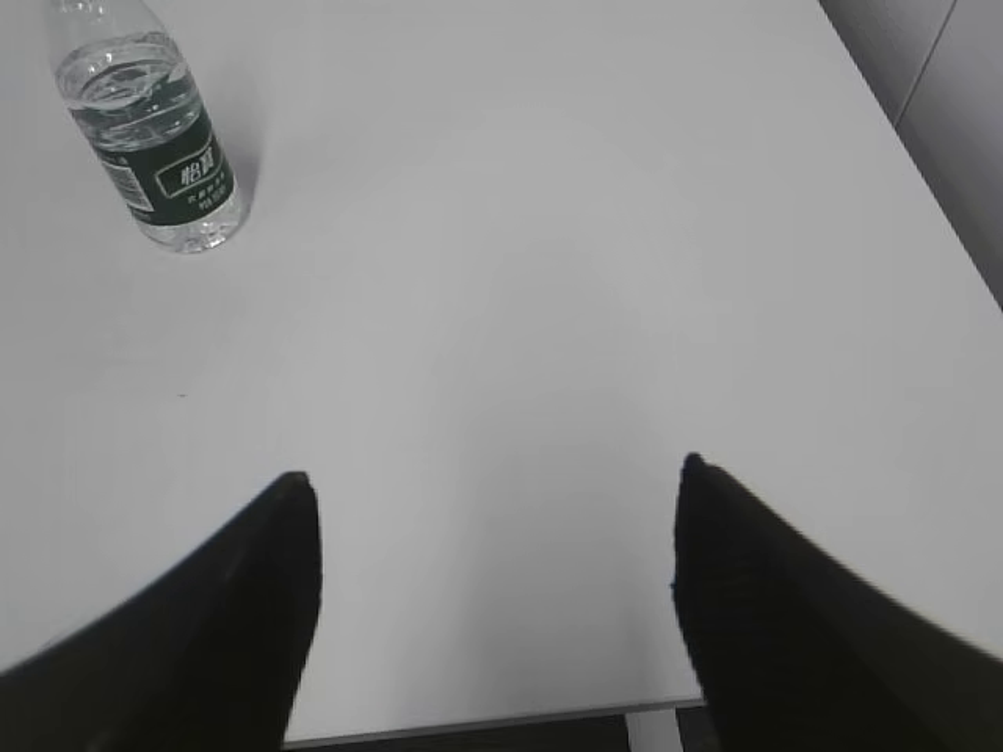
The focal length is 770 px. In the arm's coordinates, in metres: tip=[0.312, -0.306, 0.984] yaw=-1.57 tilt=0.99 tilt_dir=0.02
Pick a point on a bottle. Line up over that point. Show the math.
Bottle: pixel (123, 77)
Going straight down, the gripper lands at: (505, 708)
Error right in the picture ~ -0.171 m
Error up in the picture ~ 0.259 m
Picture right, in the arm's axes = (cos(yaw), sin(yaw)) = (cos(-1.57), sin(-1.57)) = (0.001, -1.000)
Picture up, in the arm's axes = (-sin(yaw), cos(yaw)) = (1.000, 0.001)
Move = error right * picture right + error up * picture up = -0.171 * (0.001, -1.000) + 0.259 * (1.000, 0.001) = (0.259, 0.171) m
New position = tip + move = (0.312, -0.306) + (0.259, 0.171) = (0.571, -0.135) m
Length of the move = sqrt(0.259**2 + 0.171**2) = 0.310 m
Lined up to begin with (within 0.02 m)? 0.310 >= 0.02, so no
